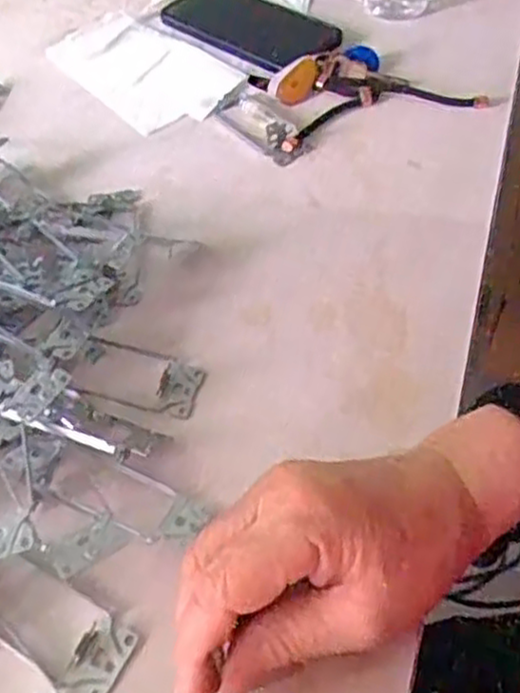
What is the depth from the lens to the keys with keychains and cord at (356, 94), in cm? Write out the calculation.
Edges: (278, 146), (487, 96)
Actual span across the view: about 17.5 cm
Span in pixels = sqrt((487 - 278)^2 + (146 - 96)^2) = 215 px
Focal length: about 730 px
Depth = focal length * actual span / span in pixels = 730 * 17.5 / 215 = 59.4 cm
